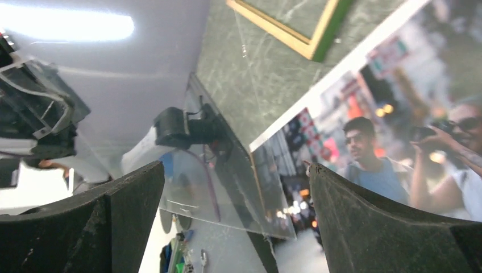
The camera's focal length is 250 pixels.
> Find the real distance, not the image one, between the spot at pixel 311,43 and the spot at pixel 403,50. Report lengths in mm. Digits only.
117
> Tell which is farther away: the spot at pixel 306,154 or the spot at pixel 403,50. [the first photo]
spot at pixel 306,154
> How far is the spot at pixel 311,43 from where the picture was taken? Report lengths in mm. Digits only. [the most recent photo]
326
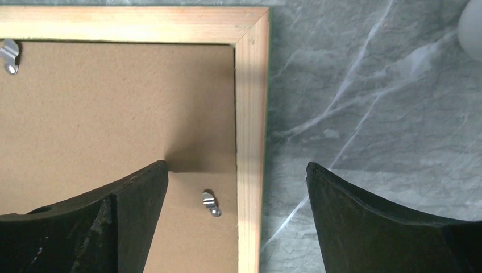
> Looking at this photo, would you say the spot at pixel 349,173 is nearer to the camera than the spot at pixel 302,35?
no
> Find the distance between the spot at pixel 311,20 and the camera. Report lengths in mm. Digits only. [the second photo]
120
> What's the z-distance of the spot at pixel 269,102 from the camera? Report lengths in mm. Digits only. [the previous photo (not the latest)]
440
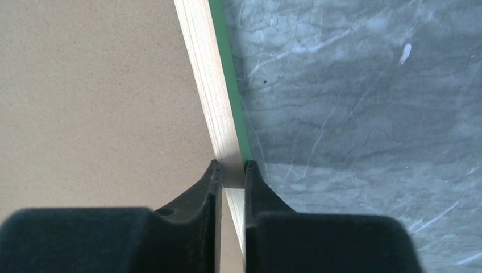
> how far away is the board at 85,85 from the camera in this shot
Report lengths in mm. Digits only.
156
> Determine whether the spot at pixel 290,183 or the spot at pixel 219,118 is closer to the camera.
spot at pixel 219,118
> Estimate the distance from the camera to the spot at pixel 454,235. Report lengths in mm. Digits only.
158
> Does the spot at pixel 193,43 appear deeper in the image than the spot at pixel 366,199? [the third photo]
no
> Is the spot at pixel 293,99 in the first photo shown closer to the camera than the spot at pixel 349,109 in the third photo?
no
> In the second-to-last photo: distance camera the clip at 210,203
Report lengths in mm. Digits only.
163
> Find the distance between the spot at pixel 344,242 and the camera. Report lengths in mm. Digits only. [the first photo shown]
94
